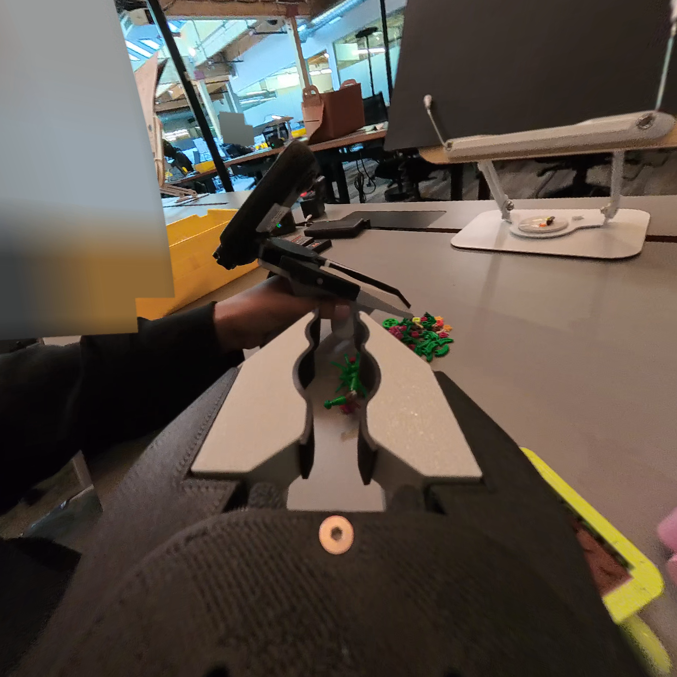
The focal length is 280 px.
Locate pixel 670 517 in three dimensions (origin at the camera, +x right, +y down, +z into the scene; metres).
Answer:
(0.156, 0.084, 0.134)

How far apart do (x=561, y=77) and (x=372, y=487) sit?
0.433m

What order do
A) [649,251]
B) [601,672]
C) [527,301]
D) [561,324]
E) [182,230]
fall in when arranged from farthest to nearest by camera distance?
[182,230] > [649,251] > [527,301] > [561,324] > [601,672]

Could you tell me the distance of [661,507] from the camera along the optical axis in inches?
6.06

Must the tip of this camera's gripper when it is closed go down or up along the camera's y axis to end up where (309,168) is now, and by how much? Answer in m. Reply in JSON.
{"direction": "up", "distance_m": 0.126}

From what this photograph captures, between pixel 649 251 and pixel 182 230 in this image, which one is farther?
pixel 182 230

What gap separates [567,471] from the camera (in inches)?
7.00

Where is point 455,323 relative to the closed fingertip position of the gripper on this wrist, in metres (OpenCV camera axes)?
(0.128, -0.002, 0.160)

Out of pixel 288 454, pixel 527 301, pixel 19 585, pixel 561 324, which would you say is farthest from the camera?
pixel 527 301

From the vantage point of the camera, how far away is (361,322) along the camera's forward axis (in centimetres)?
12.1

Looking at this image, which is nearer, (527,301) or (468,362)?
(468,362)

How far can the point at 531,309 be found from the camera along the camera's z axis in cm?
30.3

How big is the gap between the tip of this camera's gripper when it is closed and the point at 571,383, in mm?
204

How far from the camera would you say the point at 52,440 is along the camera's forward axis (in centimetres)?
24.1

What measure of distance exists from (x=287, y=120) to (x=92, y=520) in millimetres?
3361

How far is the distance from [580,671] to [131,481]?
0.081 meters

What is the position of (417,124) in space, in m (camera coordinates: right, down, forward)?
(0.117, -0.317, 0.421)

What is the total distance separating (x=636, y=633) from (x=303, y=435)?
0.151 meters

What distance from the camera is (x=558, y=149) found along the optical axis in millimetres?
304

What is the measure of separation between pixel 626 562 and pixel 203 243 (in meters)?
0.568

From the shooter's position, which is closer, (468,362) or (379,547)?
(379,547)

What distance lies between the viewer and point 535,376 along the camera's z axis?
237mm

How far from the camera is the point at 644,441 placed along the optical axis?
0.181 m

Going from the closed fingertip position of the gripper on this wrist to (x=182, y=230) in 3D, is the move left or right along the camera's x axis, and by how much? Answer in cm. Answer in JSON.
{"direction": "left", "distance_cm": 34.9}

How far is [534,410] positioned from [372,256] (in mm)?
361

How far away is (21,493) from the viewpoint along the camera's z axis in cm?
24.8

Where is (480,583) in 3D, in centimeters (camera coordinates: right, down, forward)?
(2.2, 3.8, 4.4)
